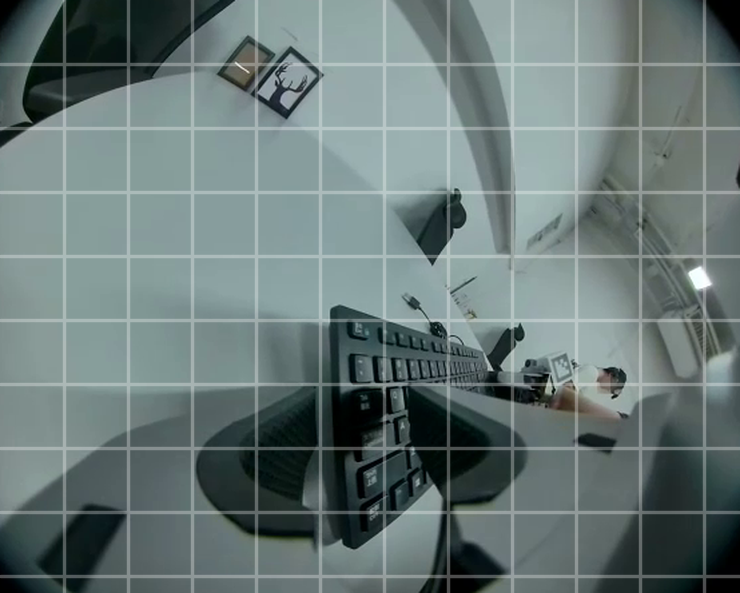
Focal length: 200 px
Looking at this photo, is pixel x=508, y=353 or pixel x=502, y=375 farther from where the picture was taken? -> pixel x=508, y=353
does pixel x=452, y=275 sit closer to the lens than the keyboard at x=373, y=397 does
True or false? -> false
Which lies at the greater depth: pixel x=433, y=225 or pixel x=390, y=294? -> pixel x=433, y=225
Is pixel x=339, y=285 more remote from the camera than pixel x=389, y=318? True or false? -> false
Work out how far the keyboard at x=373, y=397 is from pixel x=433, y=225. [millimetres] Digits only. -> 1083
